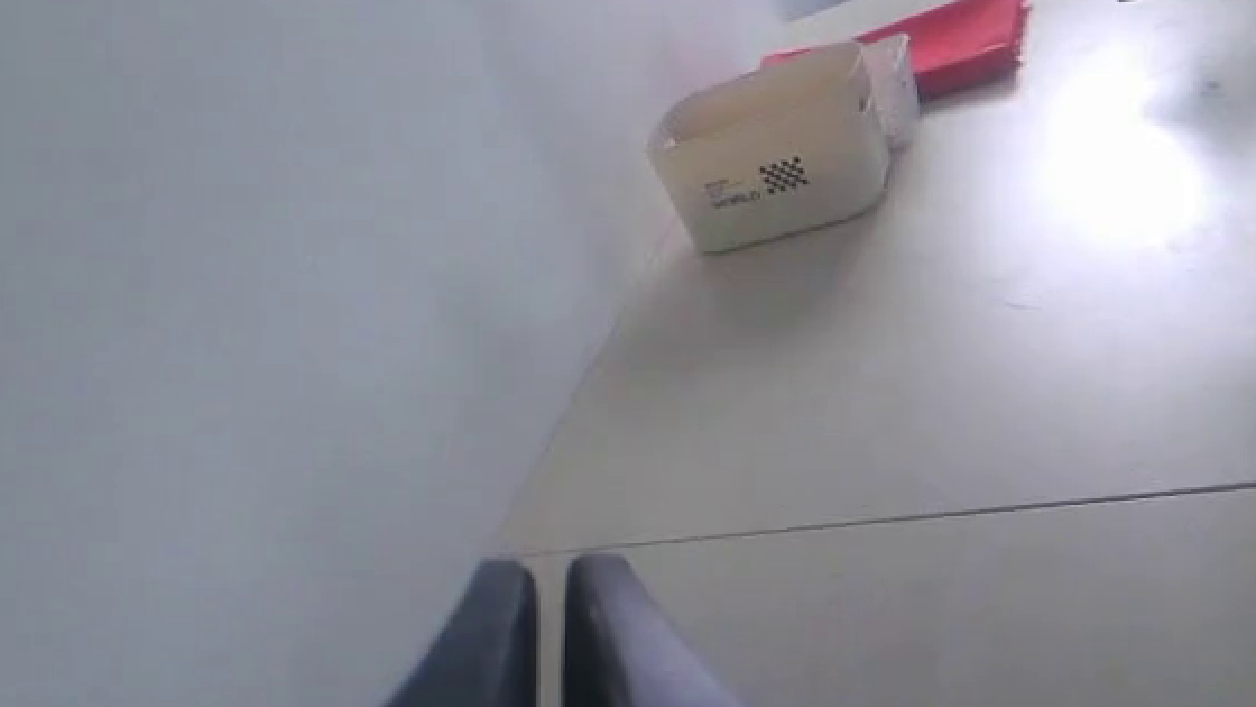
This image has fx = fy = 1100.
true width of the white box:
24 cm
